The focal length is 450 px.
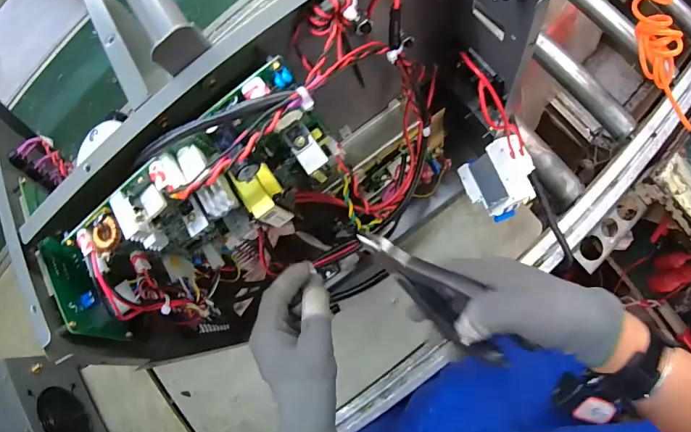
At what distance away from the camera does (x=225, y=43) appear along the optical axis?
229 mm

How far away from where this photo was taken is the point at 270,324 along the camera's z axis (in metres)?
0.360

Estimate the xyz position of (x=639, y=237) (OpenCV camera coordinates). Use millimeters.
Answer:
(639, 55, 817)

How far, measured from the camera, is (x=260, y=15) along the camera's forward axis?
22.8 centimetres

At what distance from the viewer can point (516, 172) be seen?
44.6 centimetres

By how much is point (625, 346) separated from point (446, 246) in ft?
1.097

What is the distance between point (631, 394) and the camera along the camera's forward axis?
0.279 metres

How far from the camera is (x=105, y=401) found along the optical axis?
659mm

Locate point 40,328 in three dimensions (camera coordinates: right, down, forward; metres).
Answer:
(-0.188, 0.073, 0.225)

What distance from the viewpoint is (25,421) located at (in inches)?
19.26

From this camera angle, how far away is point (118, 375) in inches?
26.09

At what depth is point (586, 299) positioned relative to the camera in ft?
0.905

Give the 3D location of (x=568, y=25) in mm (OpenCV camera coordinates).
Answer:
(459, -382, 769)
